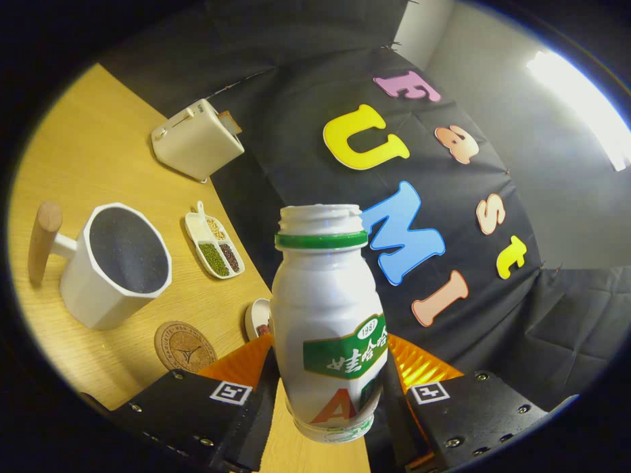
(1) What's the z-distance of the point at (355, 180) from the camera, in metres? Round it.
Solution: 0.66 m
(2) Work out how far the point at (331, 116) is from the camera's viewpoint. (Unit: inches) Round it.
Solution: 26 in
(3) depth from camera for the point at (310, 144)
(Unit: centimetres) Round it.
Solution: 67 cm
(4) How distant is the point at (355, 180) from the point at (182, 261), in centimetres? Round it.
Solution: 55 cm
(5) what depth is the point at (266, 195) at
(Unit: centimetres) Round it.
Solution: 68 cm
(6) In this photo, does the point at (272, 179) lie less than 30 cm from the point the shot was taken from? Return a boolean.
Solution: false
